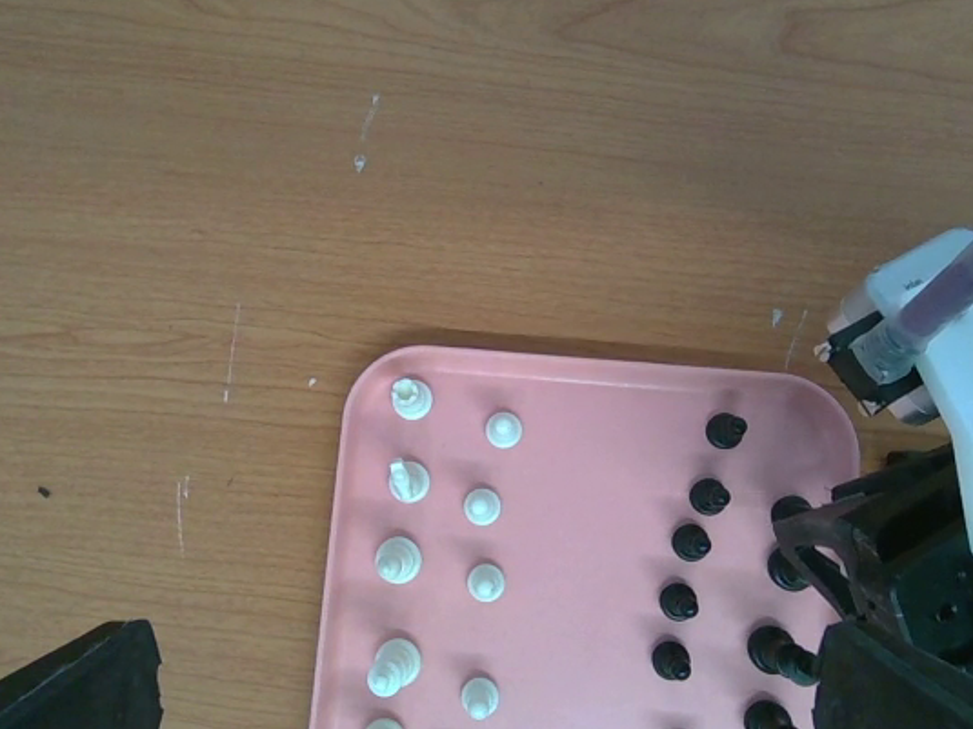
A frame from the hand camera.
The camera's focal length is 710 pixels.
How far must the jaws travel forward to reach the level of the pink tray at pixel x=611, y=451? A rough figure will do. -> 20 centimetres
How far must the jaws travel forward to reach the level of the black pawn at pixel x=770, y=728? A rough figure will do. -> 14 centimetres
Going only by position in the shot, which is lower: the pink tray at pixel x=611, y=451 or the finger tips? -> the finger tips
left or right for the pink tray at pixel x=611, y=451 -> right
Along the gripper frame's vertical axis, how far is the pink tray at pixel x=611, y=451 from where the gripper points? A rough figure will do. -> down: 8 centimetres
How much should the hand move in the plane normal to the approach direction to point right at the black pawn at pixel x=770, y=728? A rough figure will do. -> right: 12 centimetres; down: 17 centimetres
